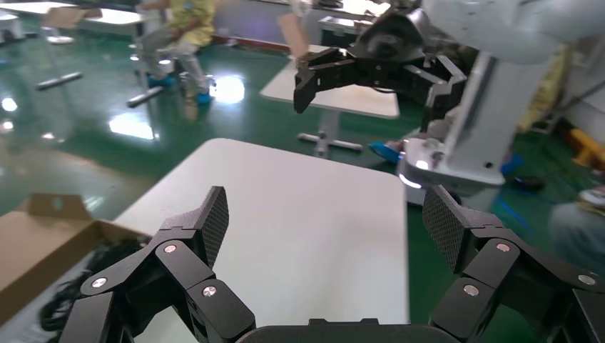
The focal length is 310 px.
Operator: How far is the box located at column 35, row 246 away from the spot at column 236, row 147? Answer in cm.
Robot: 51.2 centimeters or so.
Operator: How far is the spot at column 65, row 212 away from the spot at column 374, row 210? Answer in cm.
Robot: 61.8 centimeters or so.
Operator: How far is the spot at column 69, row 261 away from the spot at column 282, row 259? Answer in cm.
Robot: 36.0 centimeters or so.
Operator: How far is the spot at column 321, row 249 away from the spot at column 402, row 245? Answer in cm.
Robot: 17.4 centimeters or so.
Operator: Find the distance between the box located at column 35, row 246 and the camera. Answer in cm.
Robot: 49.3 centimeters or so.
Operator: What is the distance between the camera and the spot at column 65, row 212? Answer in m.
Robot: It's about 0.545 meters away.
